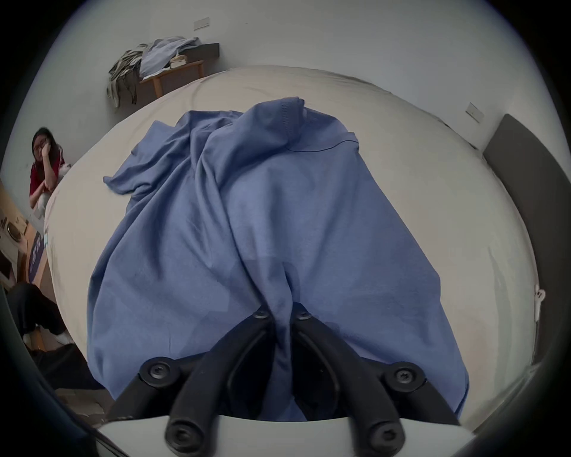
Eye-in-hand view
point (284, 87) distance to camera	405 millimetres.
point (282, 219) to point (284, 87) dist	498 millimetres.
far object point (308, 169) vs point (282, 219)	Point (308, 169).
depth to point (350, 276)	144 millimetres.
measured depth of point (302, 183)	182 millimetres.
